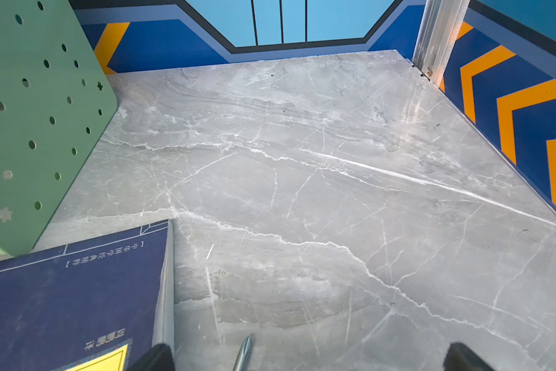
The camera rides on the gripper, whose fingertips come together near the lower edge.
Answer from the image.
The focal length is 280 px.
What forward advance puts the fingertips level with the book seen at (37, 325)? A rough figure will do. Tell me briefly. 5 centimetres forward.
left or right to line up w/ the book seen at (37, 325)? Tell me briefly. Left, I think.
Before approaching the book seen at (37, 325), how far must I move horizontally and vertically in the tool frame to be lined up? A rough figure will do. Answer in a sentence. It's 15 centimetres left and 4 centimetres down in the gripper's frame.
